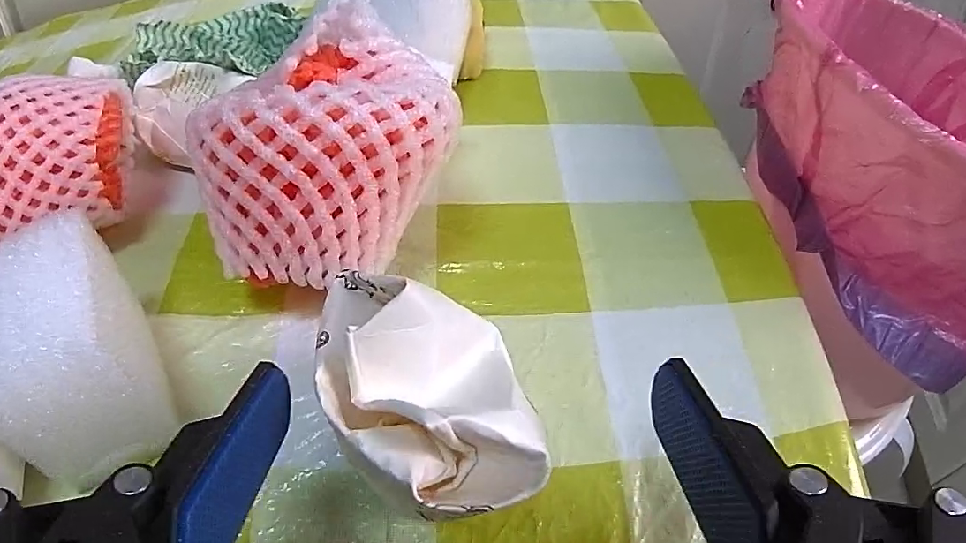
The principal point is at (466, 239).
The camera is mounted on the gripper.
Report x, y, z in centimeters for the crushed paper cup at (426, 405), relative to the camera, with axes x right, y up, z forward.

(-0.9, -3.4, 10.0)

